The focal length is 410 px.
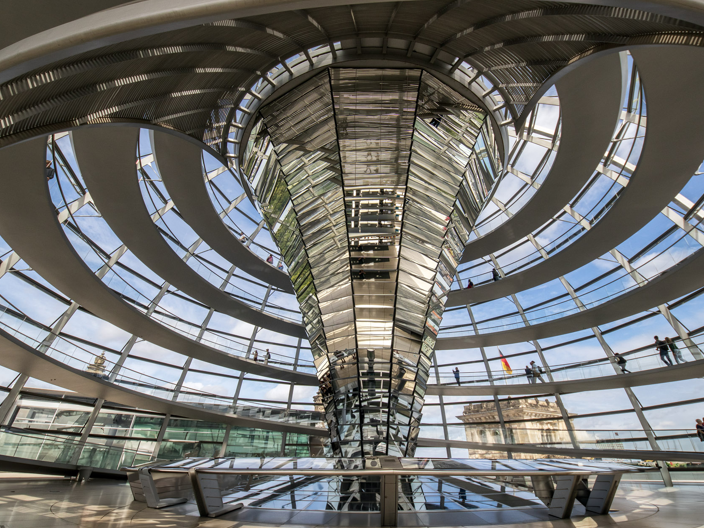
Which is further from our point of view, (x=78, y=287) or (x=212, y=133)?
(x=78, y=287)

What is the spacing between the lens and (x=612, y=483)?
766 centimetres

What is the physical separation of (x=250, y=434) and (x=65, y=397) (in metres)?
10.2

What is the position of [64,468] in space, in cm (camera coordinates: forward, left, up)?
(1643, 1123, -800)

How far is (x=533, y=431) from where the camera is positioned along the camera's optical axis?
21.1 meters

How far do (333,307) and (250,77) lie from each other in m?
7.54

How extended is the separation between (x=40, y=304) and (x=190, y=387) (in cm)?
1006

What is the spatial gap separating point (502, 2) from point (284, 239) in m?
9.75

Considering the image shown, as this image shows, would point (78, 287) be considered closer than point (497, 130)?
No

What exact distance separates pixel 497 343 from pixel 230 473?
871 inches

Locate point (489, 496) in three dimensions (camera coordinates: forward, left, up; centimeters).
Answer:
(864, -297, -501)

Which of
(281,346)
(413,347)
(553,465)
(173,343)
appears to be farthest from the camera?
(281,346)

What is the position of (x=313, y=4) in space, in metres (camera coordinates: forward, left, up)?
(3.71, 0.35, 2.37)

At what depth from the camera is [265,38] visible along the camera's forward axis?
29.4ft

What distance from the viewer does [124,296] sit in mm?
19559

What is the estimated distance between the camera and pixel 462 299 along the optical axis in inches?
991

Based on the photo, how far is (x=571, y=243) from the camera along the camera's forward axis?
1871 centimetres

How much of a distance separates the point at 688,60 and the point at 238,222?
76.4 feet

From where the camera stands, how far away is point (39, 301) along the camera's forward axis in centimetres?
1938

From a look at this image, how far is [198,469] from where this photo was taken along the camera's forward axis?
7027mm

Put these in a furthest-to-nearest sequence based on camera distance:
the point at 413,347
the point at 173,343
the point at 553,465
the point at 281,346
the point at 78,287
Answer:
the point at 281,346
the point at 173,343
the point at 78,287
the point at 413,347
the point at 553,465

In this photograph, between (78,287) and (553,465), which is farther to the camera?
(78,287)

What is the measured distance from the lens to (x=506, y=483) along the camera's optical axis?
8.81 m
